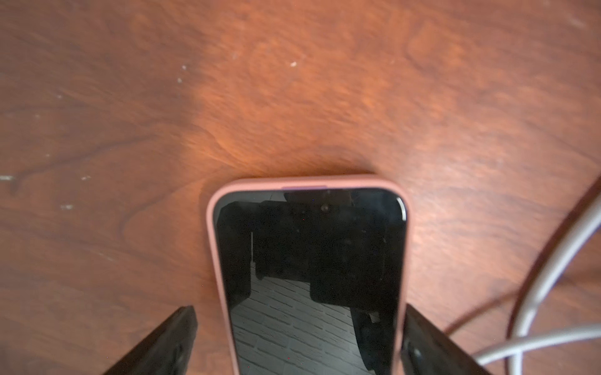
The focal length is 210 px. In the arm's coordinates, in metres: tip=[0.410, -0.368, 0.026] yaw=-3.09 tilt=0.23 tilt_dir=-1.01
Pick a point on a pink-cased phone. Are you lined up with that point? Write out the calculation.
Pink-cased phone: pixel (309, 276)
Where the gripper would land: (297, 309)
Gap right in the picture ≈ 0.005 m
Gap up in the picture ≈ 0.018 m
Picture right, in the arm's axes = (cos(yaw), sin(yaw)) = (cos(-3.09), sin(-3.09)) = (-0.999, -0.052)
Picture up, in the arm's axes = (-sin(yaw), cos(yaw)) = (0.052, -0.999)
Move = gap right * picture right + gap up * picture up = 0.005 * (-0.999, -0.052) + 0.018 * (0.052, -0.999) = (-0.004, -0.018) m
Goal = tip + move = (0.410, -0.368) + (-0.004, -0.018) = (0.406, -0.386) m
Length of the move = sqrt((-0.004)^2 + (-0.018)^2) = 0.018 m
Lined up (within 0.02 m)? 0.018 < 0.02, so yes
